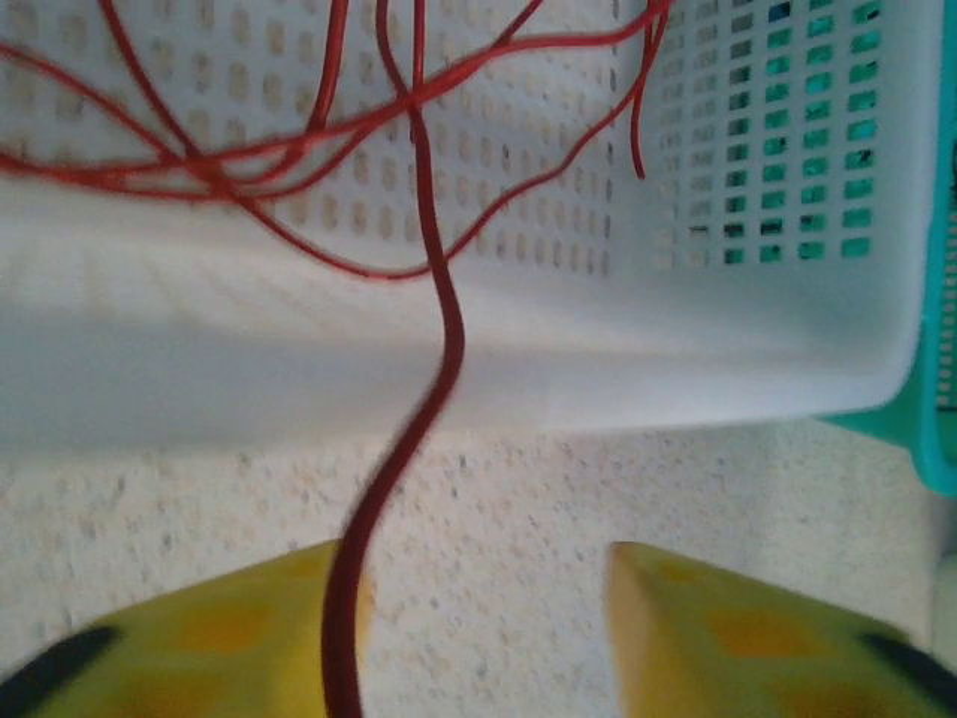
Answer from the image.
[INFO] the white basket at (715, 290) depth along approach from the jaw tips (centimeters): 14.7
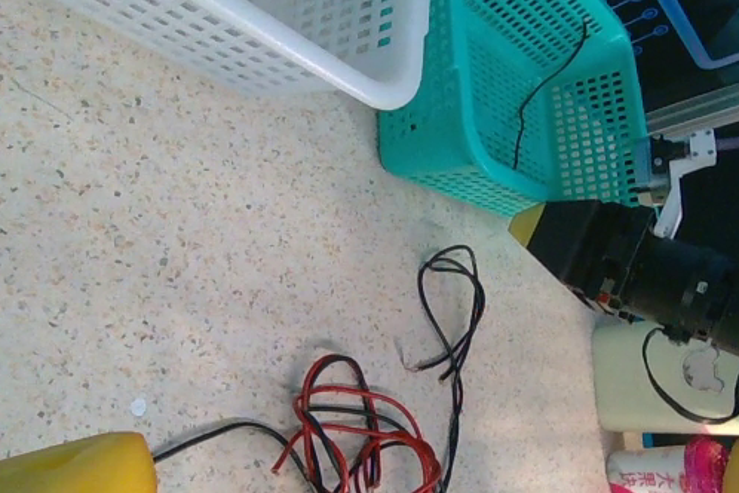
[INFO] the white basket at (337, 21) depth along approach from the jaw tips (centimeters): 28.6
